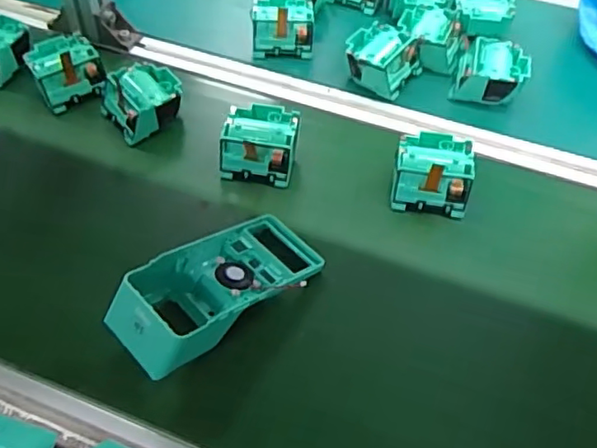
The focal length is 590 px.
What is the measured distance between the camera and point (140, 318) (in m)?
0.46

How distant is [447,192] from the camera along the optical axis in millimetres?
590

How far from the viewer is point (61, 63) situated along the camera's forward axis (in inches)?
26.74

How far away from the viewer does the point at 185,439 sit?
452 millimetres

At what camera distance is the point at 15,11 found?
80.1cm

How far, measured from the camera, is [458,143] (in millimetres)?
614

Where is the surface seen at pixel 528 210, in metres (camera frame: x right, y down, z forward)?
(0.230, -0.012, 0.597)

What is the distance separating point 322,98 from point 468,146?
0.601 ft

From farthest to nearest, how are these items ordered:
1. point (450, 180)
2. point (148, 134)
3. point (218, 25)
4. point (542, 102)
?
point (218, 25) → point (542, 102) → point (148, 134) → point (450, 180)

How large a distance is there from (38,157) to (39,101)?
0.08 meters

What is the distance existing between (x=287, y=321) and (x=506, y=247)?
24.1cm

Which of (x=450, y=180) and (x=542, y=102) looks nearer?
(x=450, y=180)

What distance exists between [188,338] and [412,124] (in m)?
0.35

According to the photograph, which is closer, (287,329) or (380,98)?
(287,329)

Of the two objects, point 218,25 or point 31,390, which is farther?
point 218,25

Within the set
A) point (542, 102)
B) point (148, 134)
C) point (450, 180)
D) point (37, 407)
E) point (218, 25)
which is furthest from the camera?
point (218, 25)

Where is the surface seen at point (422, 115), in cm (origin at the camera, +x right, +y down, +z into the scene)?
(14.1, -12.3, 68.6)

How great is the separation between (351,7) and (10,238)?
562mm

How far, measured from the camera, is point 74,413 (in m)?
0.45

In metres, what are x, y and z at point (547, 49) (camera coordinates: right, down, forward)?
(0.313, -0.218, 0.772)

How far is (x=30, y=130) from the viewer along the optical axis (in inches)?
29.05

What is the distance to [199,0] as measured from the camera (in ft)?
3.48

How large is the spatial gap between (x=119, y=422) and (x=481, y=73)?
53.0 cm
